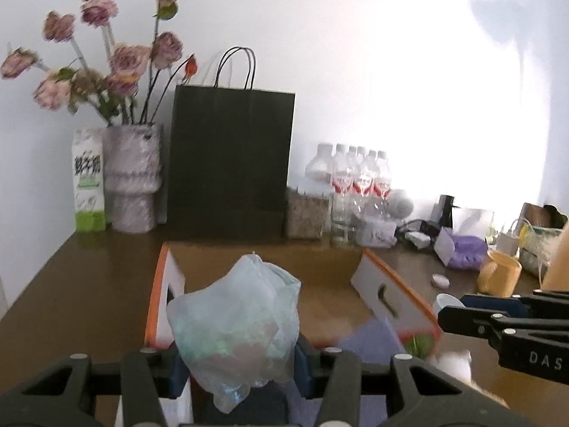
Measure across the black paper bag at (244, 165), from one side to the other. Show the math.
Real size: about 25.3 cm
Edge pixels: (169, 159), (287, 169)
Size in the image = sqrt((287 - 169)^2 + (169 - 159)^2) = 118 px
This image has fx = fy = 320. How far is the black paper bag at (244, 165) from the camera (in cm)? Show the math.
Distance = focal length * real size / size in the image = 320 * 25.3 / 118 = 68.6 cm
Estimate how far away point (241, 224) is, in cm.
71.6
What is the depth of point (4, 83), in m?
0.599
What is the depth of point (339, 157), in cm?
77.1
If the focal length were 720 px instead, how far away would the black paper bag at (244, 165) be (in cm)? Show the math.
Distance = focal length * real size / size in the image = 720 * 25.3 / 118 = 154.4 cm
